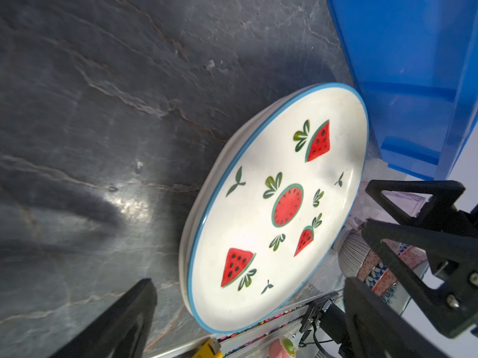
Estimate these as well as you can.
Cam view up-or-down from the tool axis for the blue plastic bin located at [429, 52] - up
the watermelon-print plate located at [274, 202] fingertip range - 8 cm
required lateral move for the blue plastic bin - right
the blue plastic bin offset from the gripper tips along pointing direction - 10 cm
